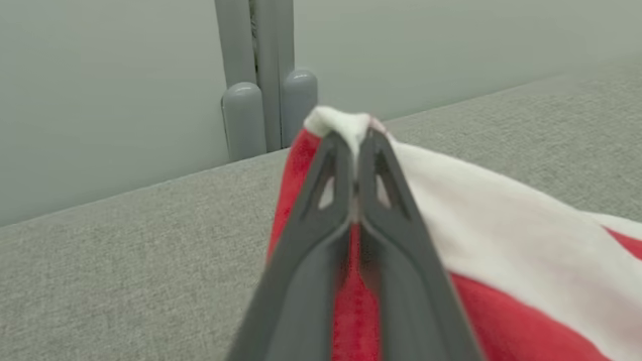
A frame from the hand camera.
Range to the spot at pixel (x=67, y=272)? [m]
Somewhere near 0.185 meters.
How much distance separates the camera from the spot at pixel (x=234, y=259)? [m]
It's about 0.187 meters away.
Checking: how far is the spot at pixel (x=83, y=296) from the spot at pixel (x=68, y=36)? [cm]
Best guess: 29.1 centimeters.
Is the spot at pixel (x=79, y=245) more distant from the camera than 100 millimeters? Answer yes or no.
yes
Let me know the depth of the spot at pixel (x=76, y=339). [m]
It's 0.162 meters away.
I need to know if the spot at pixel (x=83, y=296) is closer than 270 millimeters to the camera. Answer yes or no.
yes
